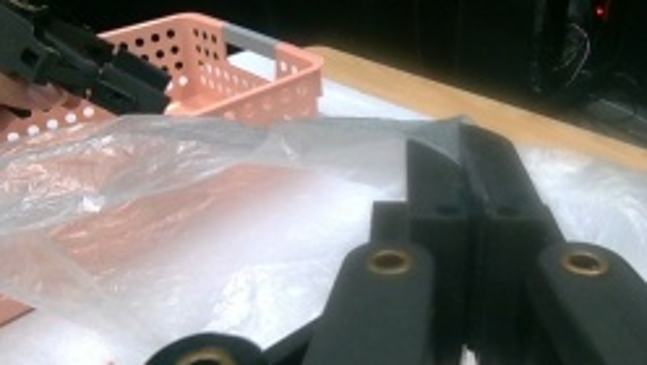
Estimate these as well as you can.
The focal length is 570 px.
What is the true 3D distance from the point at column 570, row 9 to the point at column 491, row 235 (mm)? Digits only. 1996
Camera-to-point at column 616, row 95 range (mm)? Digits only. 1845
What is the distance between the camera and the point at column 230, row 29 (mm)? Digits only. 503
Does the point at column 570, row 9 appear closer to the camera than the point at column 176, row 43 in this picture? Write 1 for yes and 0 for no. 0
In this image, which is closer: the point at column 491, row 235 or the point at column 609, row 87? point at column 491, row 235
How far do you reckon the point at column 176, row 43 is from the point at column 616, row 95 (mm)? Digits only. 1745
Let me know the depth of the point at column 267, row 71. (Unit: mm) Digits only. 595
